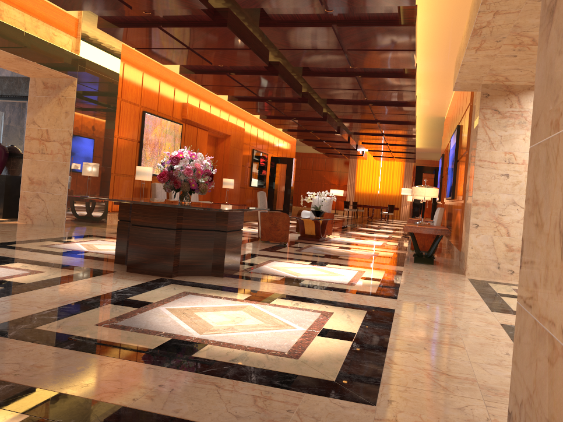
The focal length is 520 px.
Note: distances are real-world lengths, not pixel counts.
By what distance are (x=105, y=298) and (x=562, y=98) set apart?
3536 mm

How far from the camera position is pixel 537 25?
16.0 ft

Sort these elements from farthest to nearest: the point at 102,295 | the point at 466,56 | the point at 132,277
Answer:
the point at 466,56, the point at 132,277, the point at 102,295

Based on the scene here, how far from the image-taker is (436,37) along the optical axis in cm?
979

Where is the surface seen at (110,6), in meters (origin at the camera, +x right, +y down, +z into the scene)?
(-2.32, -2.77, 6.89)

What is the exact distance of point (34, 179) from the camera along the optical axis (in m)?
9.58

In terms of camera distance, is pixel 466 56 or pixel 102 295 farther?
pixel 466 56

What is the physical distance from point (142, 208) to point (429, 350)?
319 cm

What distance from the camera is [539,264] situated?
1704mm

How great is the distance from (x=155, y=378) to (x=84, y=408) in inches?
17.0

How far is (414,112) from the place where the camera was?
1297 cm

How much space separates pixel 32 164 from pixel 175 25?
413 centimetres

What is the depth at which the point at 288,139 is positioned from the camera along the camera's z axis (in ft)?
82.3

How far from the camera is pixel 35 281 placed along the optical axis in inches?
177

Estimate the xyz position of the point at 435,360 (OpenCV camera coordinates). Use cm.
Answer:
(94, 91, 320)

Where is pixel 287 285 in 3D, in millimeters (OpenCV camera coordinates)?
(63, 770, 5355)

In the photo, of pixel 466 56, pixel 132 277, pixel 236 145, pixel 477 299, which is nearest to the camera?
pixel 132 277

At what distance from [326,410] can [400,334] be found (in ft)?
5.22

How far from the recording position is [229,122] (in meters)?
16.7

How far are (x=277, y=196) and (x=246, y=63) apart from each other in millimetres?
14670

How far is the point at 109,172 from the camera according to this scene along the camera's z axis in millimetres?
10614

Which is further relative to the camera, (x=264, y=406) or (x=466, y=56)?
(x=466, y=56)

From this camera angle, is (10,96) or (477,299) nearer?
(477,299)
